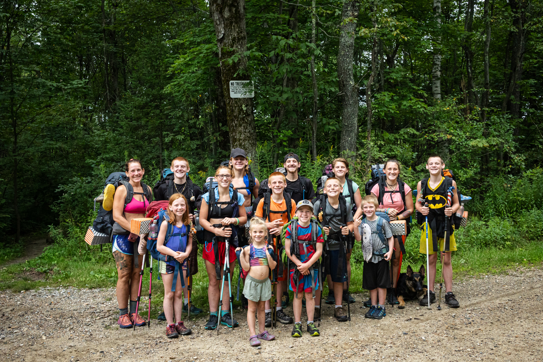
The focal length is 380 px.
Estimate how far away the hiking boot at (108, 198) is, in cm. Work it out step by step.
Opposite edges: (110, 183), (106, 210)
Physical span ≈ 35.1 cm
Span in the image = √((110 - 106)² + (210 - 183)²) = 27 px
Distance = focal length · physical span / span in the image = 380 · 35.1 / 27 = 494.0 cm
